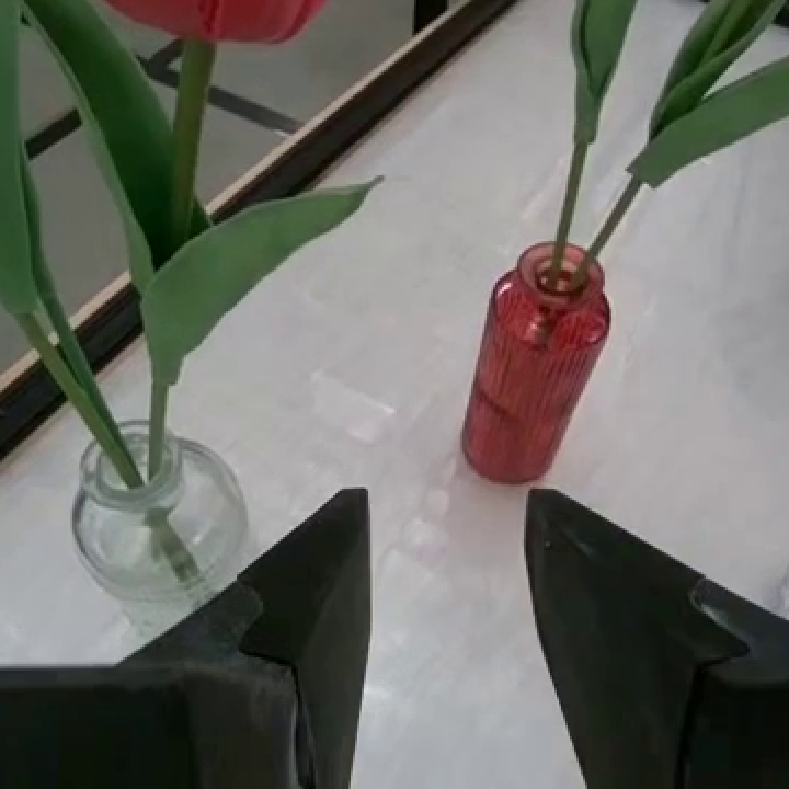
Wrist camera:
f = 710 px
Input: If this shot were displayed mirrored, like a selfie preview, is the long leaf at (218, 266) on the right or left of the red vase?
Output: right
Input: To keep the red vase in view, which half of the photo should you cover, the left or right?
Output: left
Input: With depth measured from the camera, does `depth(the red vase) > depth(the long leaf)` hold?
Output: yes
